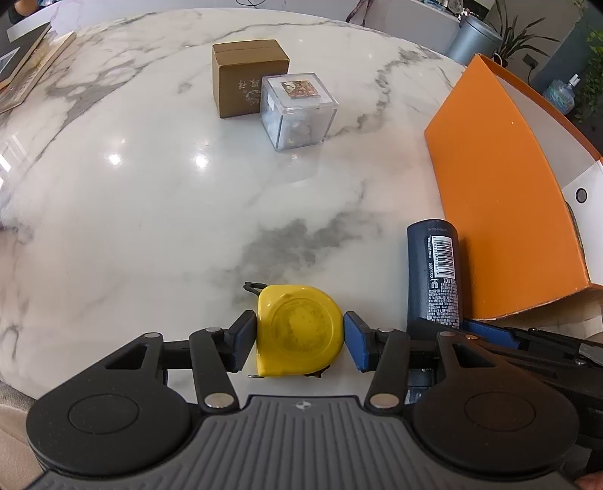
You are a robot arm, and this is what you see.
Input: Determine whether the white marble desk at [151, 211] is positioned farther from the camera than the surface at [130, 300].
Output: yep
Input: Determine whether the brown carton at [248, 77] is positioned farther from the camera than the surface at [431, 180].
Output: nope
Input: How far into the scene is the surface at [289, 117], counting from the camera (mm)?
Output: 189mm
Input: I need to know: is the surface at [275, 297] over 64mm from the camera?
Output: yep
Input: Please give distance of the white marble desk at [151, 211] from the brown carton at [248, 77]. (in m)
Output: 0.130m
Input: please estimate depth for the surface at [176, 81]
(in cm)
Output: 23.9cm
